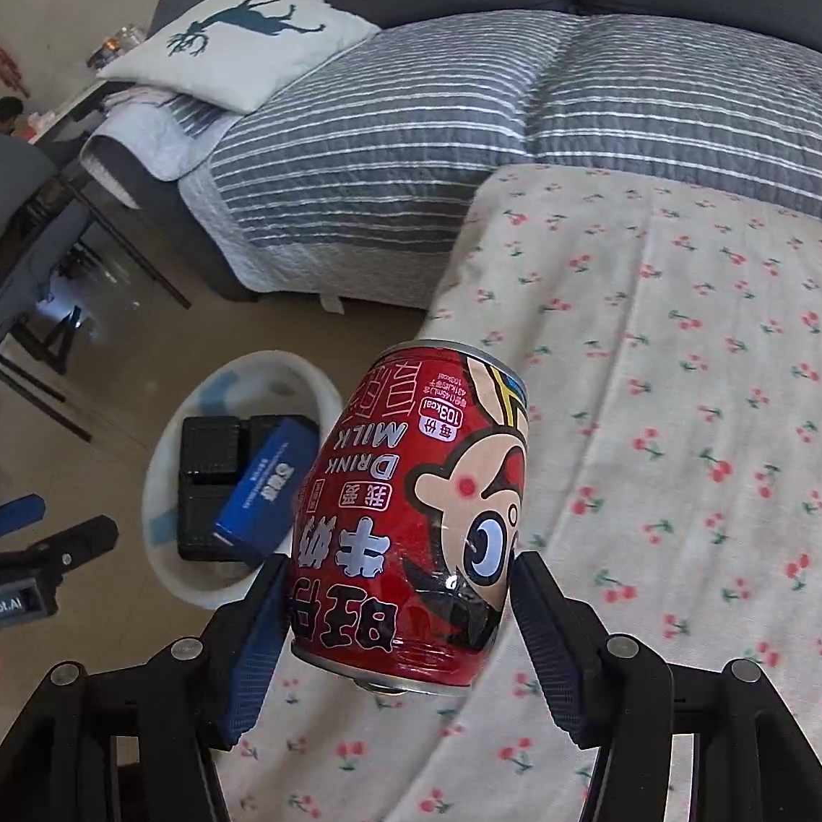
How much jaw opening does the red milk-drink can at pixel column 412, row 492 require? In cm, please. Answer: 5.5
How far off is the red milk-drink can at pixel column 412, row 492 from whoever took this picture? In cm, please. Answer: 9.6
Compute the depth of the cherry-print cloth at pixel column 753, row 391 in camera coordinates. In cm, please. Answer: 17.7
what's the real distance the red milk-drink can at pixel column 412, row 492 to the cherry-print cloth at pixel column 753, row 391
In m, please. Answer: 0.200
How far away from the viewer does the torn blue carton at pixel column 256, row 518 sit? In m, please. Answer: 0.282
